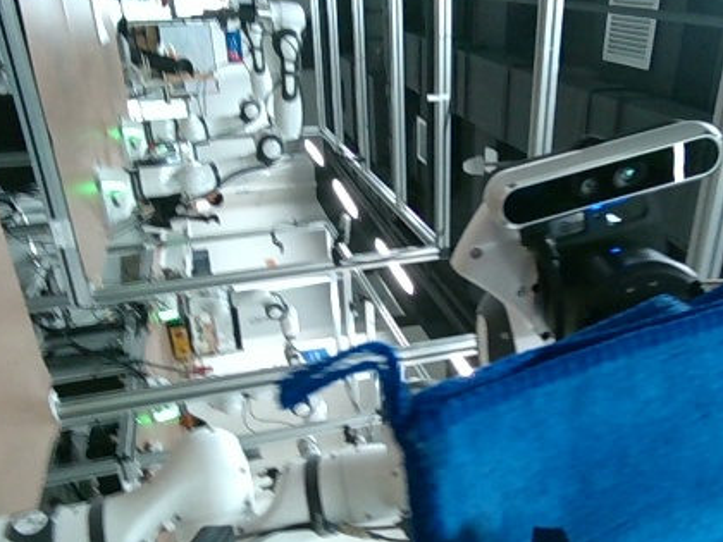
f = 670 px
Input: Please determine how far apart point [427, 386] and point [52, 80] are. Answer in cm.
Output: about 229.1 centimetres
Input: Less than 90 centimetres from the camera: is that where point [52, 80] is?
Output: nope
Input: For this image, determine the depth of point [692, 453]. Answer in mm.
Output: about 167 millimetres
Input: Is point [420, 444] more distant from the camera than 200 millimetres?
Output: nope
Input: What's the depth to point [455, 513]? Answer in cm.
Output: about 14.9 centimetres
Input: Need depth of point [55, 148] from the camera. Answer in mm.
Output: about 2036 millimetres
